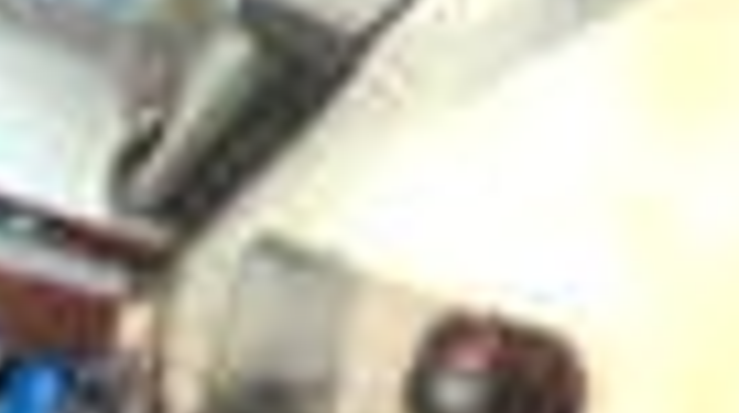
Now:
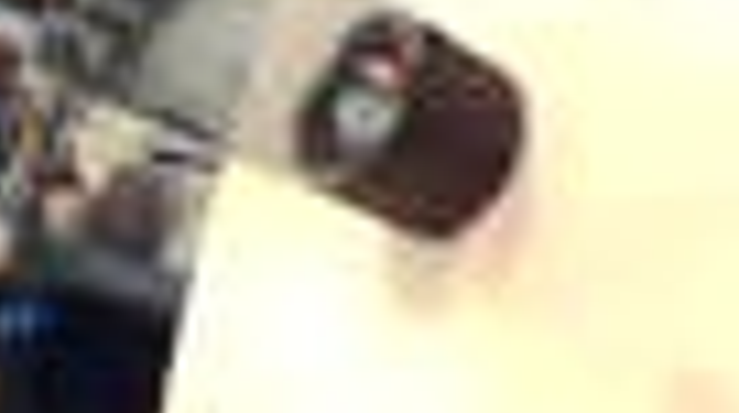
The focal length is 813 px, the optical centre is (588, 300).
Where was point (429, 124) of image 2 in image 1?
[516, 394]
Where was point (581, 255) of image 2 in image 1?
out of view
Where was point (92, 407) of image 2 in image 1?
out of view
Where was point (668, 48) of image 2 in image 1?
[678, 304]
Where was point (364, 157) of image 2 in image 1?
out of view
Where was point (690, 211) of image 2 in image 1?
out of view
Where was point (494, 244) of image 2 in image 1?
out of view
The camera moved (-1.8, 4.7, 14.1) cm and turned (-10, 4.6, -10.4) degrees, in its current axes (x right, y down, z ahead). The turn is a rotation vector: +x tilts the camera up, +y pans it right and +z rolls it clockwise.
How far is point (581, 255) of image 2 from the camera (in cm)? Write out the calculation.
In image 1: out of view, so can't triangulate
Depth by eye ≈ 42.3 cm
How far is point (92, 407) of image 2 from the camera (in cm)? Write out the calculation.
In image 1: out of view, so can't triangulate
Depth by eye ≈ 205.9 cm
